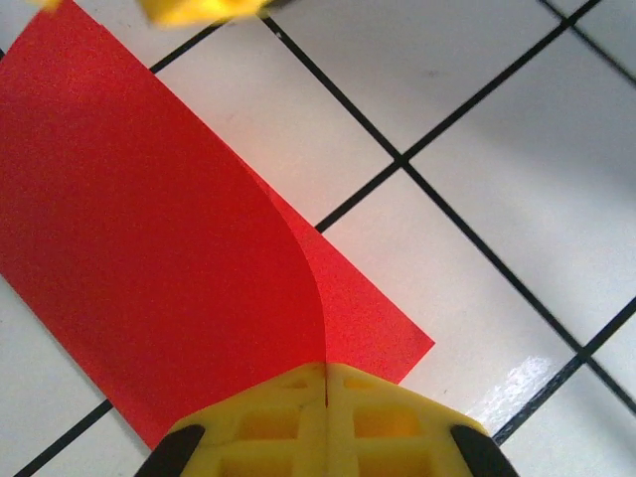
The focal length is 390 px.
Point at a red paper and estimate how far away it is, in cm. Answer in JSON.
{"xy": [146, 247], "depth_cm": 15.3}
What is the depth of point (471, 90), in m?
0.165
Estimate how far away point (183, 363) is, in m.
0.144
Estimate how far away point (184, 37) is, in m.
0.171
